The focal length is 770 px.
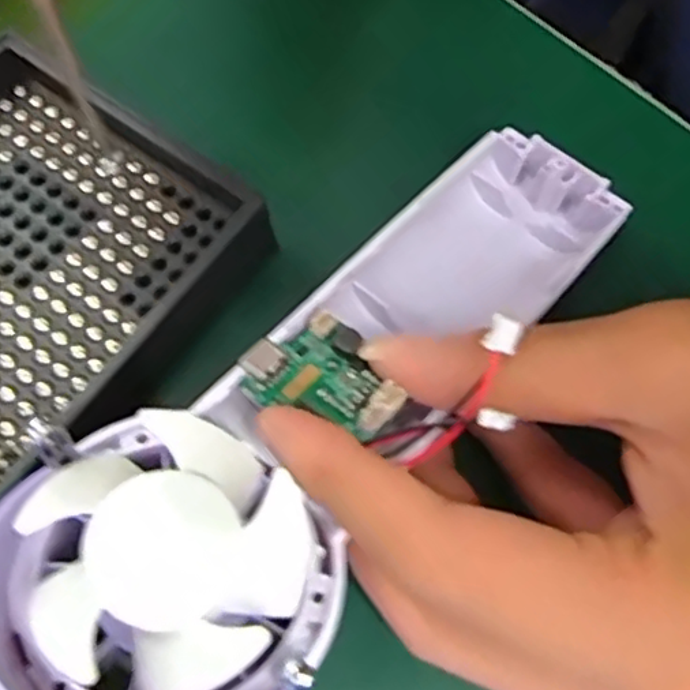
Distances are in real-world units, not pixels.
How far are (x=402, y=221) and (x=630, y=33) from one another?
0.18 m

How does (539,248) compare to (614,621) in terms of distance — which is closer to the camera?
(614,621)

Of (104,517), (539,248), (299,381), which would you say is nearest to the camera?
(104,517)

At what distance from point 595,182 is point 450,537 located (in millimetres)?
118

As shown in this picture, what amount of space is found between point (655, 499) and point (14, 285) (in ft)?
0.50

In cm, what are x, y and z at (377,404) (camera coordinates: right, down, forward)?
(0.7, 1.3, 16.3)

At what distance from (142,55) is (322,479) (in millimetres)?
136

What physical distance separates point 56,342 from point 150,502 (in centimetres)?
6.7

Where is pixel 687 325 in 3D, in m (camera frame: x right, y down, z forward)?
(0.061, -0.003, 0.136)

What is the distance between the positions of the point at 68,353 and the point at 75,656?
0.270ft

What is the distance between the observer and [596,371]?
0.14 metres

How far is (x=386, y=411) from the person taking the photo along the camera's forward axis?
162mm

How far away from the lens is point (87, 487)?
136 mm

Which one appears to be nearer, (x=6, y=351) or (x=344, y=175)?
(x=6, y=351)

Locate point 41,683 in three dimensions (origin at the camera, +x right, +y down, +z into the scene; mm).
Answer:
(-54, 60, 136)

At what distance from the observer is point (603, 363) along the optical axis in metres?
0.14

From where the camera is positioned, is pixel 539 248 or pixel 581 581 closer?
pixel 581 581

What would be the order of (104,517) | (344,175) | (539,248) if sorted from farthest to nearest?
(344,175) > (539,248) > (104,517)

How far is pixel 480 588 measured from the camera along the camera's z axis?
0.12 metres

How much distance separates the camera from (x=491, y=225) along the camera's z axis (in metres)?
0.21

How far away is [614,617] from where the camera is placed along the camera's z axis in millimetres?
109

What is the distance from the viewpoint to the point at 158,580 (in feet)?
0.42

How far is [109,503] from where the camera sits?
0.440 ft
